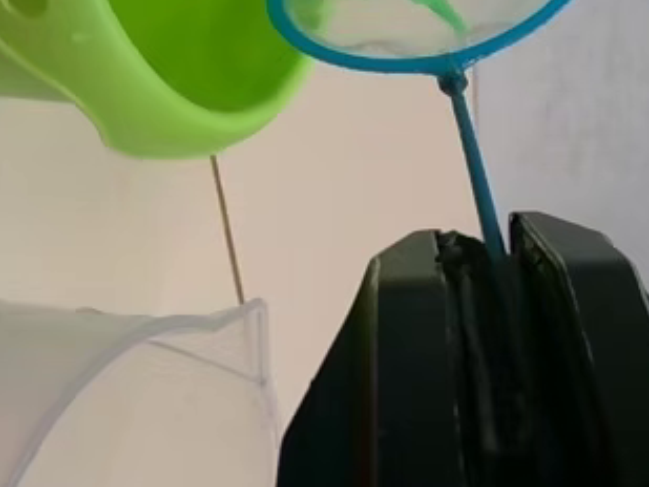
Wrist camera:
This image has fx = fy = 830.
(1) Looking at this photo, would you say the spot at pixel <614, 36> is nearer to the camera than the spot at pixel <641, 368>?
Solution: no
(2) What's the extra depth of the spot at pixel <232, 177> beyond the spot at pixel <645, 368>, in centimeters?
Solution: Looks like 28.4 cm.
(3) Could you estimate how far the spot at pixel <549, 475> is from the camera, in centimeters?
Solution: Roughly 6.1 cm.
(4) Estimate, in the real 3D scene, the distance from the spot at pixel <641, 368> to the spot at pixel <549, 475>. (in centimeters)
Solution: That's roughly 1.1 cm.
